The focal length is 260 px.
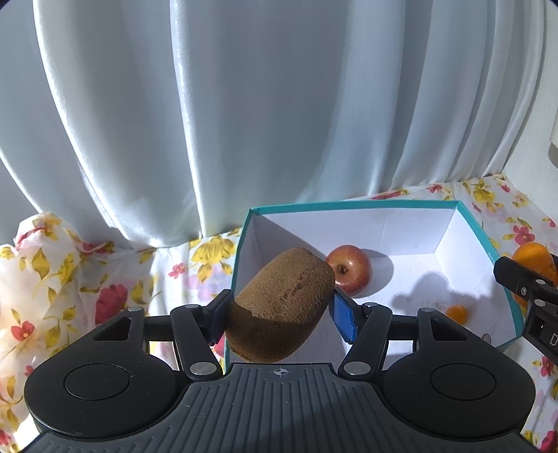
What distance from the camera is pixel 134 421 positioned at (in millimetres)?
38

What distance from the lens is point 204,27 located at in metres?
0.20

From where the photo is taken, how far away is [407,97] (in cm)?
32.8

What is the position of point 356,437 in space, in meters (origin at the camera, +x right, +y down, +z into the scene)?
(0.015, 0.041, 0.038)

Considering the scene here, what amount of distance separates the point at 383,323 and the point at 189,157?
29.6 cm

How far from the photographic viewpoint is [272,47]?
0.25m

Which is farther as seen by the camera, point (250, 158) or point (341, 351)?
point (250, 158)

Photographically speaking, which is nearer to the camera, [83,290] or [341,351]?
[341,351]

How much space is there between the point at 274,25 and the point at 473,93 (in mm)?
352

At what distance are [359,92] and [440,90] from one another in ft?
0.49

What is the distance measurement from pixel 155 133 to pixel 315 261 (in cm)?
26.8

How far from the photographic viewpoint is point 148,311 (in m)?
0.34

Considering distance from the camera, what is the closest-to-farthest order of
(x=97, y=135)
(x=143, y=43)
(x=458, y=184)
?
1. (x=143, y=43)
2. (x=97, y=135)
3. (x=458, y=184)

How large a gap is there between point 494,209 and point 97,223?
783mm

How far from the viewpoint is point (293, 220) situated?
326 mm

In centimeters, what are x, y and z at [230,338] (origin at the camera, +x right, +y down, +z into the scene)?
(-2.4, 5.3, 11.8)

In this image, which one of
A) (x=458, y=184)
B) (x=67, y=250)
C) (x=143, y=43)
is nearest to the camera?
(x=143, y=43)

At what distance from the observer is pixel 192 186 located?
35.7 centimetres

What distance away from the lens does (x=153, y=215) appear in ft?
1.20

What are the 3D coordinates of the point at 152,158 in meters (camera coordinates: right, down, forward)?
(-0.167, -0.095, 0.307)

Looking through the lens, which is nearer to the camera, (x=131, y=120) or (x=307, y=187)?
(x=131, y=120)

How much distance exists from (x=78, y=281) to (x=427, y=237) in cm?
56.2

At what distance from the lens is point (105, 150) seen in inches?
10.47
